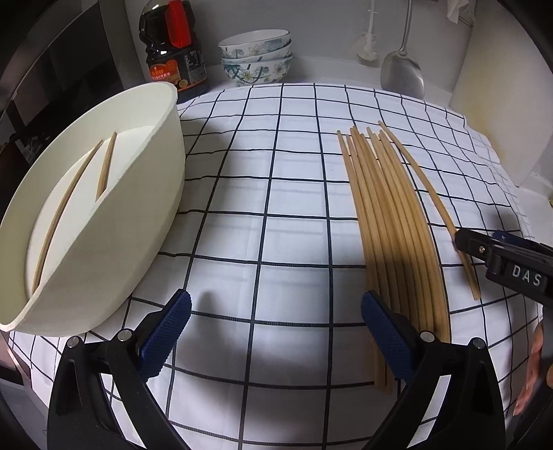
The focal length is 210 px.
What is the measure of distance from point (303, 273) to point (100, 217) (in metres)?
0.120

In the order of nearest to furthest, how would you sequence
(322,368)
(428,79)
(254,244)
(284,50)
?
(322,368) < (254,244) < (284,50) < (428,79)

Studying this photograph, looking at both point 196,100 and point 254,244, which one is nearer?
point 254,244

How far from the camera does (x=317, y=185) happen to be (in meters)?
0.174

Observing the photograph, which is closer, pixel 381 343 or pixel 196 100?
pixel 381 343

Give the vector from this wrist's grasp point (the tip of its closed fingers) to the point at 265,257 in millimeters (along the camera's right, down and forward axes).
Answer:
(-7, -18, 10)

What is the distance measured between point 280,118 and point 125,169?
0.205 meters

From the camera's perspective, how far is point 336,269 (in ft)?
0.441

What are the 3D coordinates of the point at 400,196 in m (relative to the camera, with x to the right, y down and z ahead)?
(0.108, -0.031, 0.161)

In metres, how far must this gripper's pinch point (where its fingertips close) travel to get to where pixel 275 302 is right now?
0.011

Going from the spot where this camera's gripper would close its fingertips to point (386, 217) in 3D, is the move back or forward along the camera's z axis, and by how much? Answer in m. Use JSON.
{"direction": "forward", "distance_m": 0.019}

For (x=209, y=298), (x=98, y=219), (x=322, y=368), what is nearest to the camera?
(x=98, y=219)

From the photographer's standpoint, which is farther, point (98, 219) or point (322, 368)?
point (322, 368)

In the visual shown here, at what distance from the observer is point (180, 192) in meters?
0.153

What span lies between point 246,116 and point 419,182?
215mm

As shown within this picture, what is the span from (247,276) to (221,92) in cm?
28.3

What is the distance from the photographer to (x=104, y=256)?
0.079 meters

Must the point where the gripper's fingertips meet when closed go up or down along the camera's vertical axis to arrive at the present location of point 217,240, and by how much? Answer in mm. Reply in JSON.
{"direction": "up", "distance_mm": 29}

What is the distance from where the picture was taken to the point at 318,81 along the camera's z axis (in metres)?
0.324

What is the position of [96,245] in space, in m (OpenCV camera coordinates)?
(-0.083, 0.006, 0.072)

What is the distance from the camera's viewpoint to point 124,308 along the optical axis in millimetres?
118

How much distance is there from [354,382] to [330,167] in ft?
0.568

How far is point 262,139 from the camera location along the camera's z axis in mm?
209

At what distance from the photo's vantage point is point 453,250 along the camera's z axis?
0.135 meters

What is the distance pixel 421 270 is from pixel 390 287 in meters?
0.030

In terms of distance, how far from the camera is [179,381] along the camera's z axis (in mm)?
94

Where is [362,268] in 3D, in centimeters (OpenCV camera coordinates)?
(5.7, 2.5, 13.3)
